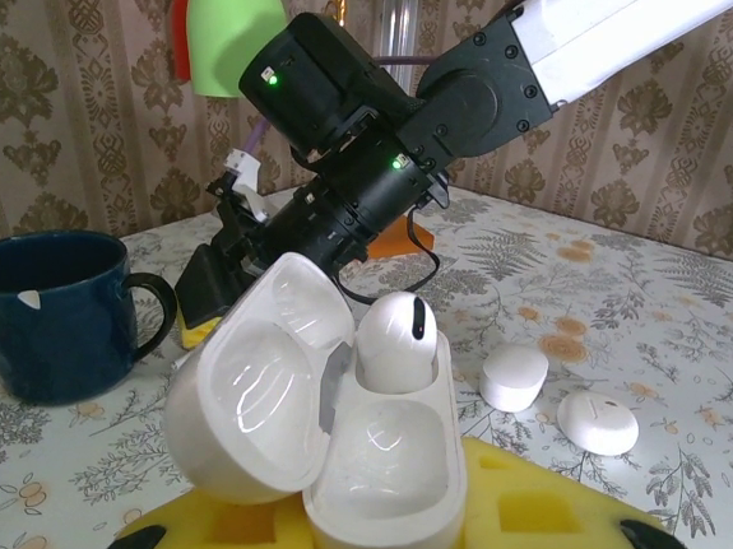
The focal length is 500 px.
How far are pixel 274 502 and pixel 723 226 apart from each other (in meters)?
0.766

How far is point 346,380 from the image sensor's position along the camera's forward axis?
8.1 cm

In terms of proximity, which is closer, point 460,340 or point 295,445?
point 295,445

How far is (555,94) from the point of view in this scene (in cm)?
25.9

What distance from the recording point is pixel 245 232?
12.16 inches

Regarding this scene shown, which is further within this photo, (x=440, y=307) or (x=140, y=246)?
(x=140, y=246)

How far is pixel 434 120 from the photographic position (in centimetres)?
26.6

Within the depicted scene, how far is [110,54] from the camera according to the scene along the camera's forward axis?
0.499m

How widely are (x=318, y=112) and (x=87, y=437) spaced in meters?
0.235

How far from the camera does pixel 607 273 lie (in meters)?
0.551

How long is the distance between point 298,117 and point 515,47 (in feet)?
0.411

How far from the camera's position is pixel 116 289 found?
12.09 inches

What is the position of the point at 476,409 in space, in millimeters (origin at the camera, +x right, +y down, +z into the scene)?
(75, 93, 337)

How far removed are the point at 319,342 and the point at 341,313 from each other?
1.1cm

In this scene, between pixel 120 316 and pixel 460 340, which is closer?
pixel 120 316

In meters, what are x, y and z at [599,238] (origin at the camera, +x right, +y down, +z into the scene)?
(0.309, -0.047, 0.645)

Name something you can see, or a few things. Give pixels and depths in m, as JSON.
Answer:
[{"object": "white charging case", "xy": [391, 489], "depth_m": 0.063}]

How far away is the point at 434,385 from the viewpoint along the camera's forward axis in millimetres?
80
